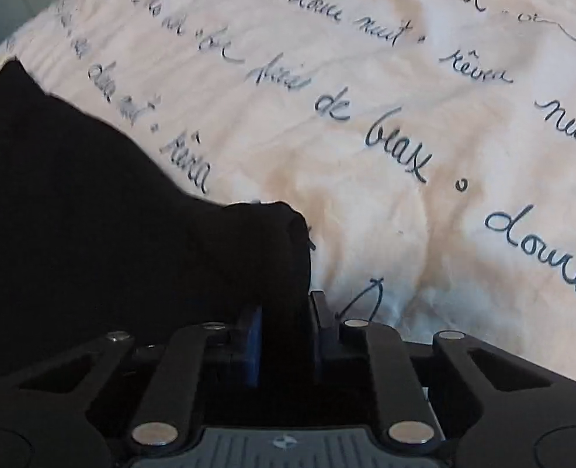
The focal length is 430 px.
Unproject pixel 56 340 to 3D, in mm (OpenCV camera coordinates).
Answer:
(-95, 45, 160)

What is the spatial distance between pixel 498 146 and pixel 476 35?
3.30 inches

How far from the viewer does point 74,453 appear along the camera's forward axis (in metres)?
0.05

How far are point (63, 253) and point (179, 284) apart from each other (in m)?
0.08

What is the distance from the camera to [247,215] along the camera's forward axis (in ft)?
0.57

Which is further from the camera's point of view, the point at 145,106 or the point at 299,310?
the point at 145,106

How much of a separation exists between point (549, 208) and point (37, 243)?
0.810 feet

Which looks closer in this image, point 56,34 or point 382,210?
point 382,210

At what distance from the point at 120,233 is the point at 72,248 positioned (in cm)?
2.9

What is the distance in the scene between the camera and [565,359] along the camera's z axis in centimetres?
13.0

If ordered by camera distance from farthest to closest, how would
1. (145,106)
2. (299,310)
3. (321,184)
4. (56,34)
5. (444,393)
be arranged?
(56,34), (145,106), (321,184), (299,310), (444,393)

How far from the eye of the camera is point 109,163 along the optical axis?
0.707 feet

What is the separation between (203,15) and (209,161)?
0.503ft

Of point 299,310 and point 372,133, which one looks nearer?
point 299,310

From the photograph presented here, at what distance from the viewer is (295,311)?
138 millimetres

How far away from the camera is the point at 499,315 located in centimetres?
14.6

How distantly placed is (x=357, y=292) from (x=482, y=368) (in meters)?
0.09

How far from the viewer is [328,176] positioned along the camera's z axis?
0.19 m

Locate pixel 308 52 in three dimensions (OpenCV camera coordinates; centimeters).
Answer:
(1.2, -10.6, 24.0)

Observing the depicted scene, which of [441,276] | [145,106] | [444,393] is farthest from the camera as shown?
[145,106]

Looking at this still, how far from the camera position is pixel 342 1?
262 millimetres

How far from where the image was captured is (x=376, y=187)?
0.19m

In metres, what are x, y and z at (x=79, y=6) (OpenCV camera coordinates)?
(-0.215, -0.229, 0.368)
